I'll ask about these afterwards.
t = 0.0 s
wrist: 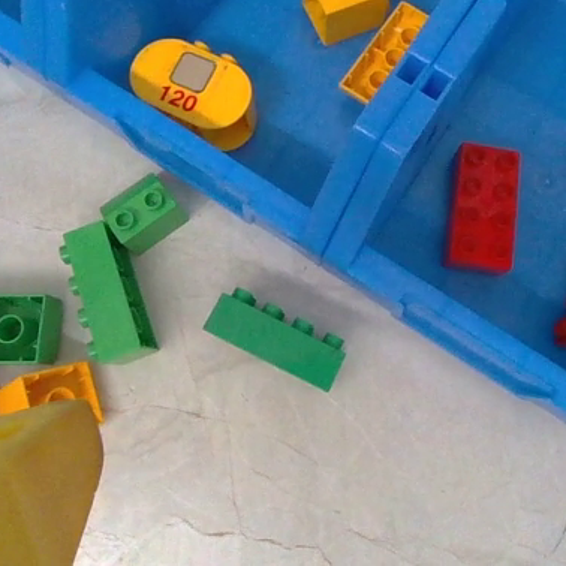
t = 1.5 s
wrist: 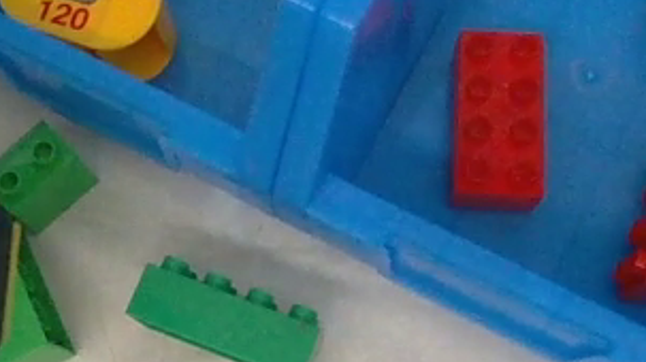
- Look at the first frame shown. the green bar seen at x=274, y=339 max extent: 6.3 cm.
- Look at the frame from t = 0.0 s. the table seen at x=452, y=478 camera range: 28.3 cm.
